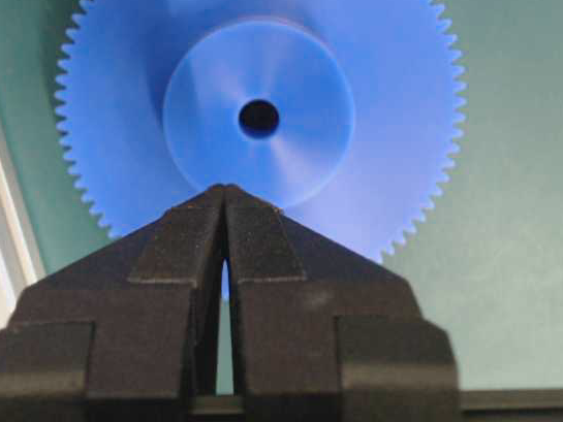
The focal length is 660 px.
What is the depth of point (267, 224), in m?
0.13
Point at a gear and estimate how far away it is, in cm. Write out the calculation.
Position in the image: (264, 92)
Opposite edges: (60, 66), (464, 102)
Apparent size = √((464 − 60)² + (102 − 66)²) = 406 px
Actual size ≈ 12.8 cm
Depth = focal length × actual size / apparent size = 660 × 12.8 / 406 = 20.8 cm
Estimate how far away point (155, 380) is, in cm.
8.4
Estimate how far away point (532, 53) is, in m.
0.22
